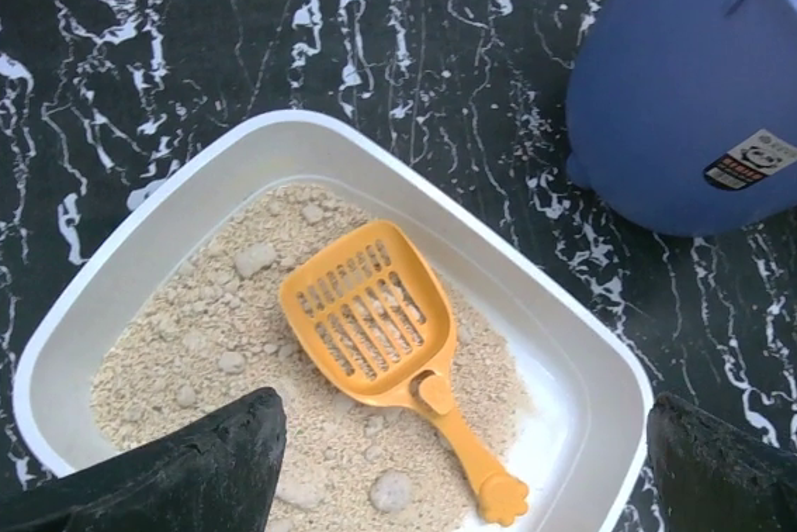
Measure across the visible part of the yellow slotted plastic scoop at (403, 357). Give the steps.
True size ≈ 23.9 cm
Edge pixels: (322, 249), (521, 514)
Size in the image = √((521 - 322)² + (514 - 249)²) = 331 px
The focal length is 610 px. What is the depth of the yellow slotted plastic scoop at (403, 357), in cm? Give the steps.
Distance from the camera = focal length × true size / size in the image = 610 × 23.9 / 331 = 44.0 cm
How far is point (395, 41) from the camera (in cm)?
50.9
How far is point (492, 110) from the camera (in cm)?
52.0
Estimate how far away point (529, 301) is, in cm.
44.6
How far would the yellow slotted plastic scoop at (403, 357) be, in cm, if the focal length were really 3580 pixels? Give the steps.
Distance from the camera = focal length × true size / size in the image = 3580 × 23.9 / 331 = 258.5 cm
